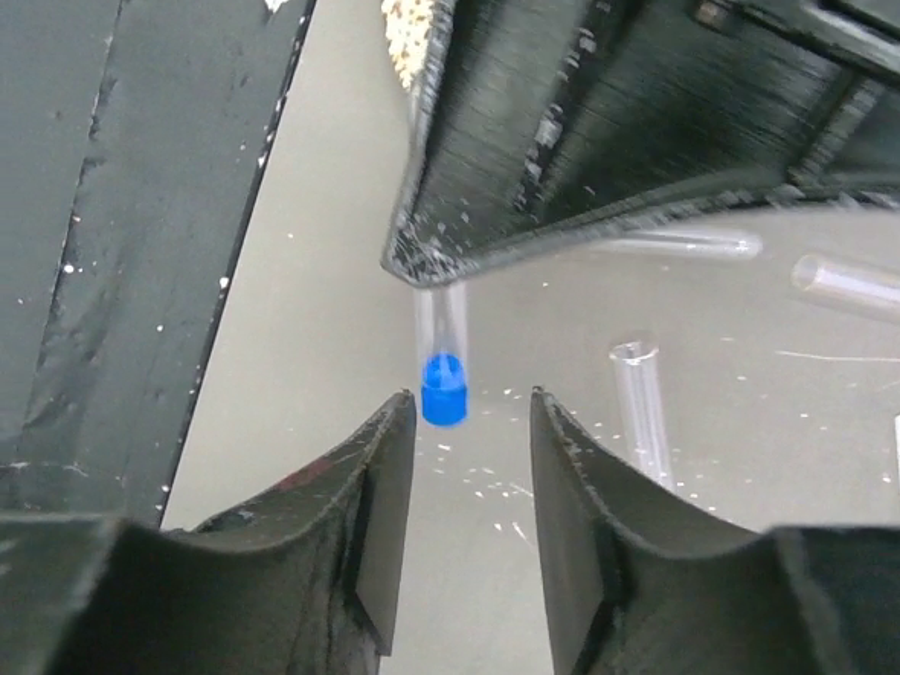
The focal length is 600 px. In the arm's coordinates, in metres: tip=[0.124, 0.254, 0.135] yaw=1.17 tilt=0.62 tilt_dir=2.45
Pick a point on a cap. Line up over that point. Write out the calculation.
Cap: at (443, 385)
Spot straight below the gripper: (467, 394)
Offset right in the picture ≈ -0.007 m
Offset up in the picture ≈ 0.003 m
Picture right, in the arm's axes = (cos(yaw), sin(yaw)) = (cos(1.17), sin(1.17)) = (0.390, 0.921)
Picture up, in the arm's axes = (-sin(yaw), cos(yaw)) = (-0.921, 0.390)
Move = offset right · picture right + offset up · picture up = -0.007 · (0.390, 0.921) + 0.003 · (-0.921, 0.390) = (-0.005, -0.005) m
Goal = tip + move = (0.124, 0.254) + (-0.005, -0.005) = (0.119, 0.249) m
Length of the move = √((-0.005)² + (-0.005)²) = 0.007 m
Lined up before the move (within 0.02 m)? 0.007 < 0.02, so yes
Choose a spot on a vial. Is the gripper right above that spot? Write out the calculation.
Vial: at (443, 306)
Spot straight below the gripper: (467, 394)
Offset right in the picture ≈ 0.010 m, ignoring height (the point only appears left of the landing spot because of the viewpoint)
Offset up in the picture ≈ -0.006 m, ignoring height (the point only appears above the landing spot because of the viewpoint)
Picture right, in the arm's axes = (cos(yaw), sin(yaw)) = (cos(1.17), sin(1.17)) = (0.390, 0.921)
Picture up, in the arm's axes = (-sin(yaw), cos(yaw)) = (-0.921, 0.390)
Move = offset right · picture right + offset up · picture up = 0.010 · (0.390, 0.921) + (-0.006) · (-0.921, 0.390) = (0.009, 0.007) m
Goal = tip + move = (0.124, 0.254) + (0.009, 0.007) = (0.133, 0.261) m
Length of the move = √(0.009² + 0.007²) = 0.011 m
Lined up (within 0.02 m)? 0.011 < 0.02, so yes
